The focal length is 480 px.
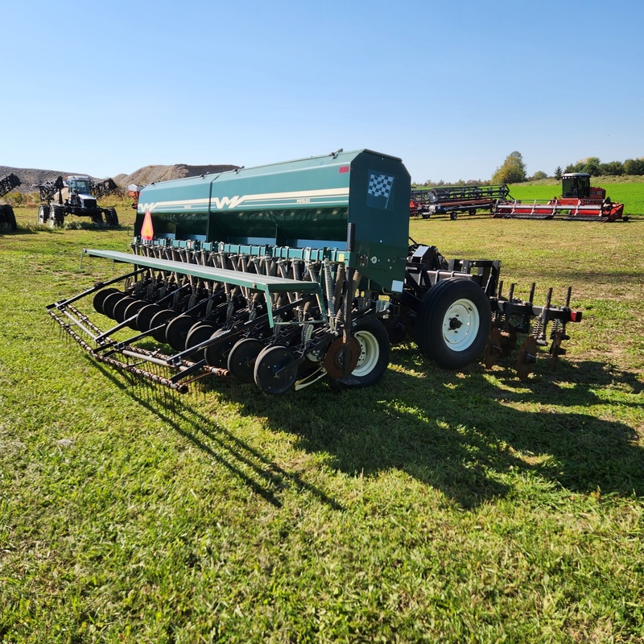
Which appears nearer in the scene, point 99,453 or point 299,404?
point 99,453

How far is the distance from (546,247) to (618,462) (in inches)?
586

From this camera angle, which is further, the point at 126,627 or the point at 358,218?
the point at 358,218

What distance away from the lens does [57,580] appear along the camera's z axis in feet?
8.53

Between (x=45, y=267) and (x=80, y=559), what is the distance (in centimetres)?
1238

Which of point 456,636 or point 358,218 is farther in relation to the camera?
point 358,218

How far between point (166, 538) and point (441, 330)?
10.9ft

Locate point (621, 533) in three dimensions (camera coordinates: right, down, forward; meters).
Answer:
(1.85, 1.31, 2.98)

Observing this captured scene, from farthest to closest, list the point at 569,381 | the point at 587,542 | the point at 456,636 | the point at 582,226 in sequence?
the point at 582,226, the point at 569,381, the point at 587,542, the point at 456,636

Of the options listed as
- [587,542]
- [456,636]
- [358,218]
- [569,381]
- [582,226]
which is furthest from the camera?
[582,226]

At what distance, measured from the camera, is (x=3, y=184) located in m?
26.6

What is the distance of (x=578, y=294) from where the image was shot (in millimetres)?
10086

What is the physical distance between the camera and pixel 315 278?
477 centimetres

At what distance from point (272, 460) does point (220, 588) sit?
1.27 metres

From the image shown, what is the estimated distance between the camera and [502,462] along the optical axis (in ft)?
12.5

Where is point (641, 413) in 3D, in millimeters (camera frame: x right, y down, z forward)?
(3097, 887, 4664)

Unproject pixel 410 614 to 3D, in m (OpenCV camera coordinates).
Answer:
(0.44, 1.46, 2.39)

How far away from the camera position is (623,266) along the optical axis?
42.9ft

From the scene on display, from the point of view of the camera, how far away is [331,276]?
449 centimetres

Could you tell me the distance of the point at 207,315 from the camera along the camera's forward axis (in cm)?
560

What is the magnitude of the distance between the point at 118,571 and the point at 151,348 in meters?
4.32

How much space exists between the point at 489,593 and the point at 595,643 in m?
0.49

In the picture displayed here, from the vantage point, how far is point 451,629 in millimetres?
2324
